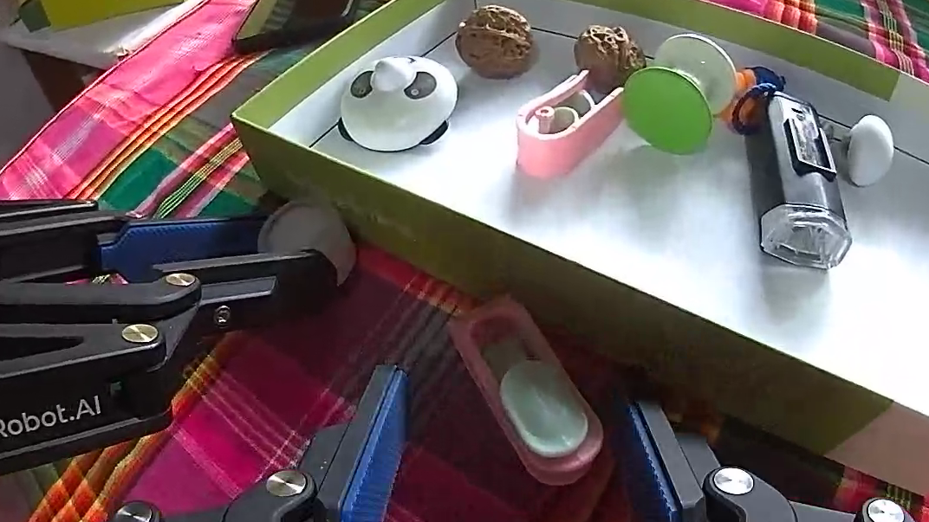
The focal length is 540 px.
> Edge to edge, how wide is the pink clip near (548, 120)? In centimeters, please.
Approximately 2.6 cm.
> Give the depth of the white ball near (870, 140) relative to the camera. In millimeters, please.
Approximately 151 mm.
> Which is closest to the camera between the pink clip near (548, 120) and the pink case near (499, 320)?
The pink case.
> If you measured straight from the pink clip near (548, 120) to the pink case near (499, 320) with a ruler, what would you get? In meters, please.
Approximately 0.082 m.
